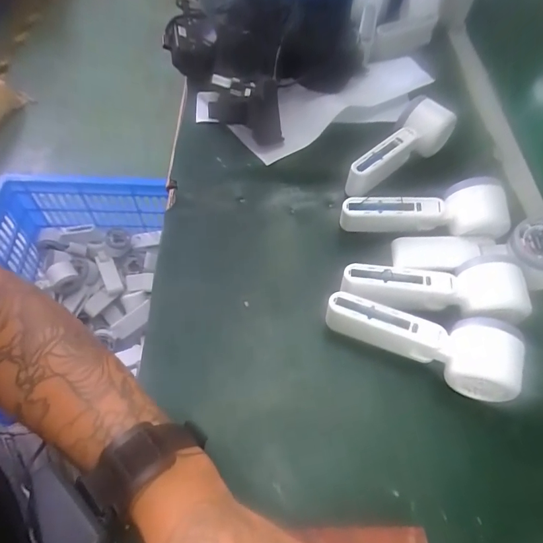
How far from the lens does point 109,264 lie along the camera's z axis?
3.098 ft

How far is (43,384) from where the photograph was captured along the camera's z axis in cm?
28.1

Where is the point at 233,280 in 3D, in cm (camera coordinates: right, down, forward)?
(-3.8, 0.9, 41.8)

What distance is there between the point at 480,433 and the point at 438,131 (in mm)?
328

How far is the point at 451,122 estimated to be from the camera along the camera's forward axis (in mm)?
486

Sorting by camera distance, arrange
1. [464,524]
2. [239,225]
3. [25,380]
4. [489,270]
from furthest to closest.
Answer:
1. [239,225]
2. [489,270]
3. [464,524]
4. [25,380]

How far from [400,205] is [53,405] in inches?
13.60

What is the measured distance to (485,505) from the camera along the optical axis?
0.329 meters

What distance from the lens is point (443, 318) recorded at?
0.412m

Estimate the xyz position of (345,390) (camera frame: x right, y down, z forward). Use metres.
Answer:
(0.066, 0.106, 0.374)

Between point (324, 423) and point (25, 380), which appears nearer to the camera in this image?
point (25, 380)

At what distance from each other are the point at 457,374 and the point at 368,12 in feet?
1.772

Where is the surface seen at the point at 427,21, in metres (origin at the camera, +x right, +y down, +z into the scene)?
(0.233, -0.375, 0.631)

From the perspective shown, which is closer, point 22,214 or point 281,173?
point 281,173

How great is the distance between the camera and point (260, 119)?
48.7 cm

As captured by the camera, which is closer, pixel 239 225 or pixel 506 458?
pixel 506 458

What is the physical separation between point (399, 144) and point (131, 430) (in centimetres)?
38.6

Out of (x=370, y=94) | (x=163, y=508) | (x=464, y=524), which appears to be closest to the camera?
(x=163, y=508)

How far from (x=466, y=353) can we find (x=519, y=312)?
69 mm

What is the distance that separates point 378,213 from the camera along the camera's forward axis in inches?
16.66

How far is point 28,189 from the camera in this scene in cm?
85.5

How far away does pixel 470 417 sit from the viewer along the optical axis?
1.180 feet

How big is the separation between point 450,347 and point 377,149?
0.225 meters
